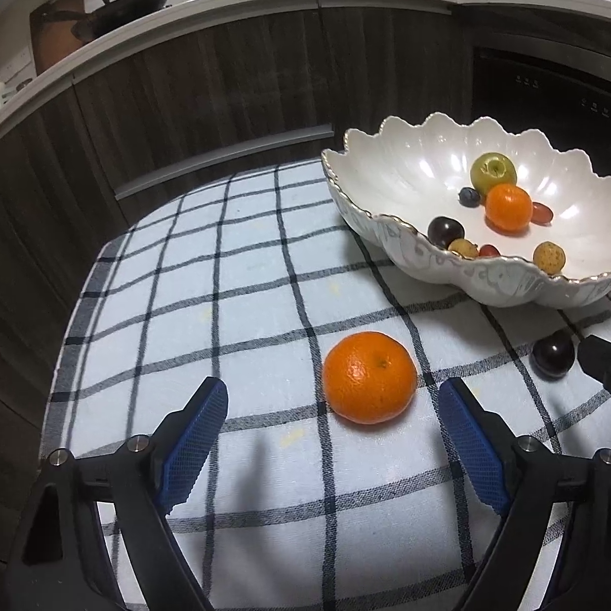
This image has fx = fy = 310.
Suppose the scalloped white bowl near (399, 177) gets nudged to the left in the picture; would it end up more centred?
Yes.
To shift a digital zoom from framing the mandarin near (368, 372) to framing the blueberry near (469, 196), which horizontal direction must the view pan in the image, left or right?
Right.
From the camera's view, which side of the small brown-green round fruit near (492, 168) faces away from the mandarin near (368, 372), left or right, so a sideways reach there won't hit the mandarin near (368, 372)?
Right.
